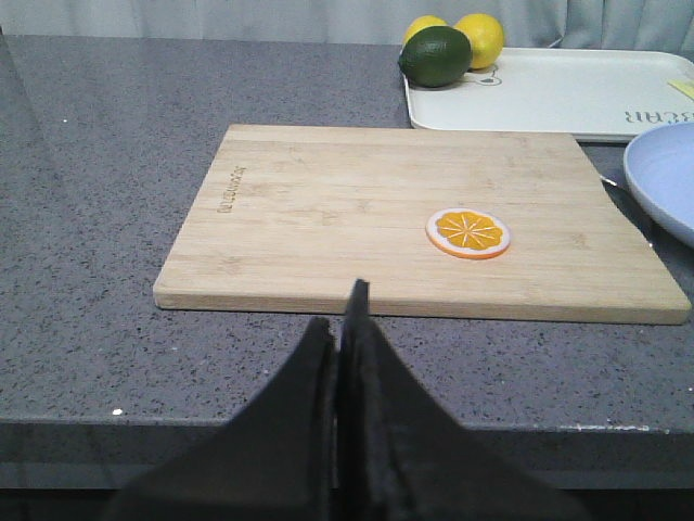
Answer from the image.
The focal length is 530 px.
**Question:** Ranking the point at 265,405 and the point at 233,56 by distance from the camera, which comes out farther? Tell me briefly.
**Answer:** The point at 233,56.

**Question:** how about the point at 87,25, is it farther than 500 millimeters from the camera
Answer yes or no.
**Answer:** Yes

**Question:** Who's closer to the camera, the point at 101,310 or the point at 320,99? Answer in a sentence.
**Answer:** The closer one is the point at 101,310.

**Question:** Tell me which of the point at 55,242 and the point at 351,157 sits nearer to the lens. Answer in a sentence.
**Answer:** I'd say the point at 55,242.

**Question:** Next, the distance between the point at 351,157 and the point at 87,25. Tell me briefly.
**Answer:** Approximately 555 millimeters.

